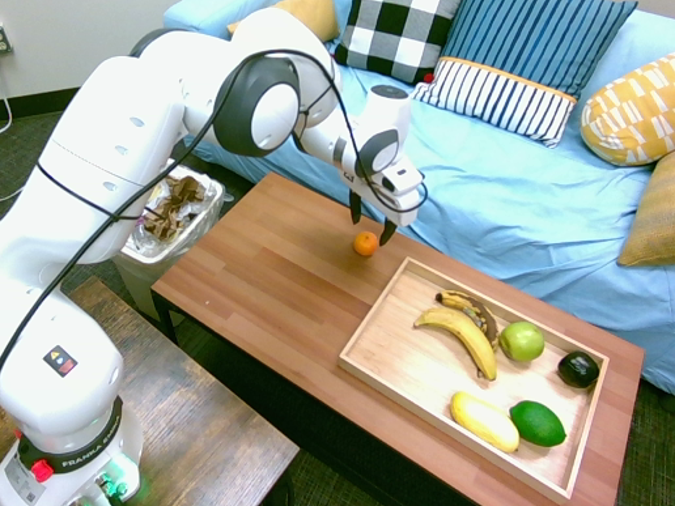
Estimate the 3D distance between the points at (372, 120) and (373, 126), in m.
0.01
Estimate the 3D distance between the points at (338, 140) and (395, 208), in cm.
20.9
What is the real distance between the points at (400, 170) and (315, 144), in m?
0.18
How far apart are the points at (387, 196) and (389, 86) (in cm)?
21.5
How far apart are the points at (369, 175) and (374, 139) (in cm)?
6.6
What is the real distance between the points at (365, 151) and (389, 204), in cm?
19.5
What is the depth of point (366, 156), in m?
0.88
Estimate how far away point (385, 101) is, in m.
0.90
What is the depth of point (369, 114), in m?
0.90
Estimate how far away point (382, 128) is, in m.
0.89
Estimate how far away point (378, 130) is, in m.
0.89
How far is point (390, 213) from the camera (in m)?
1.04
